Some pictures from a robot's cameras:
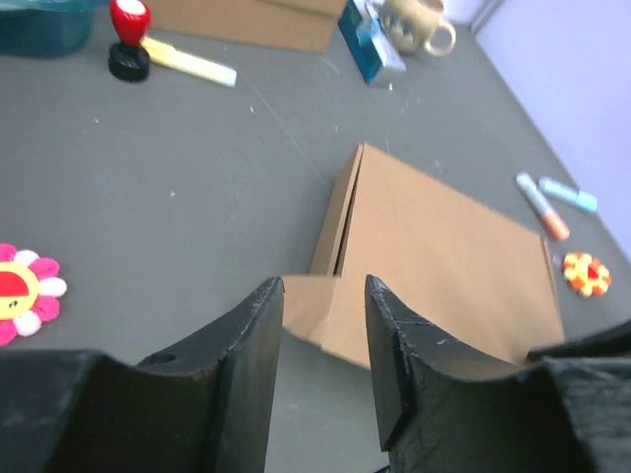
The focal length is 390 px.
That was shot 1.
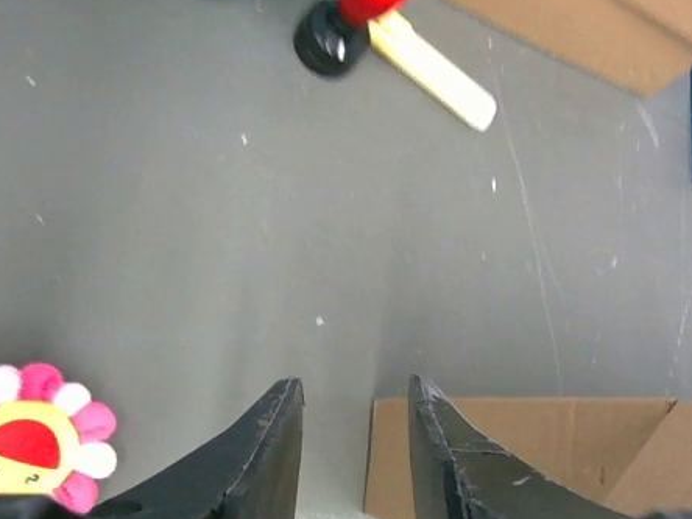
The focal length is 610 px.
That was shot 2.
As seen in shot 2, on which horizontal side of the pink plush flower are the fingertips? right
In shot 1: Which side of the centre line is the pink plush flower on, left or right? left
